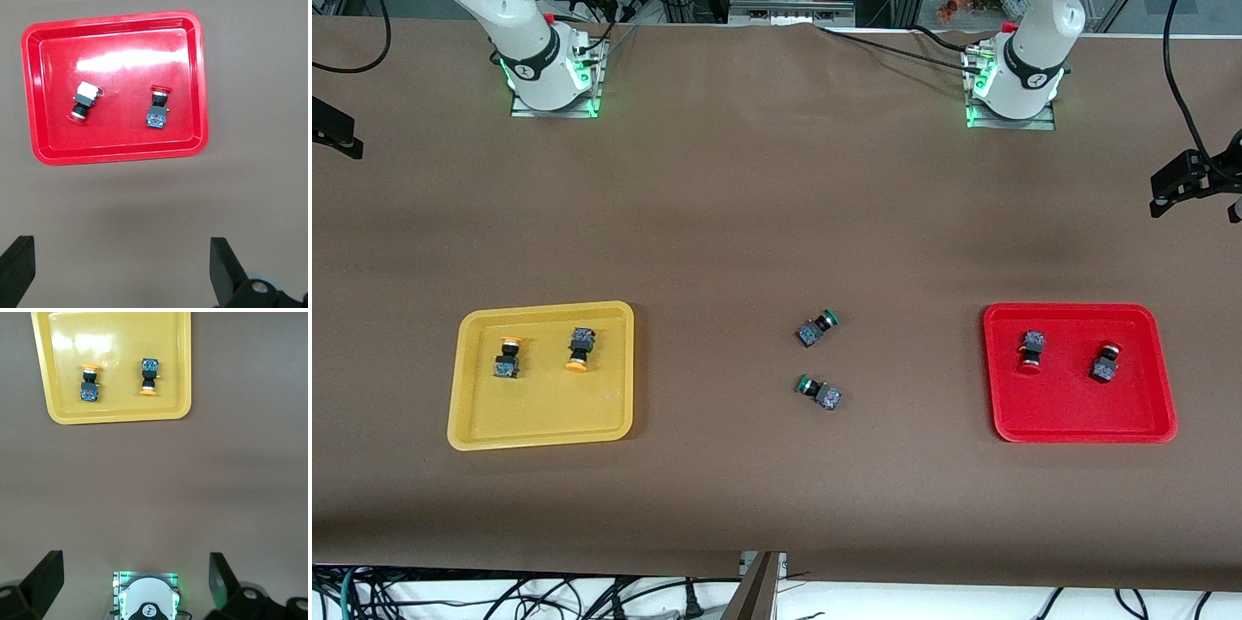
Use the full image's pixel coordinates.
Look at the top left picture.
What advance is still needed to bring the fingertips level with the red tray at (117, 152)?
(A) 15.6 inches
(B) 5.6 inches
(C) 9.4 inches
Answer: A
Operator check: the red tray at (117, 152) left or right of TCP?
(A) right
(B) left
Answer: B
